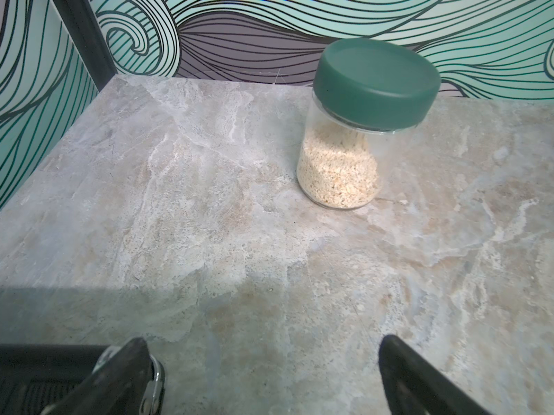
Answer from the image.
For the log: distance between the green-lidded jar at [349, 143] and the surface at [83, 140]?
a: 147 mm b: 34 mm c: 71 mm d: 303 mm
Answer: d
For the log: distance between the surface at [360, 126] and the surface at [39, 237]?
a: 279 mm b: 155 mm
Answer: a
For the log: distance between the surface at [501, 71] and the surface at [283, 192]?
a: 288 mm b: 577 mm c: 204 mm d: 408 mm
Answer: d
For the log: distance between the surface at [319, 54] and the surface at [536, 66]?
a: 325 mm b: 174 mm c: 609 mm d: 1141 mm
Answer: a
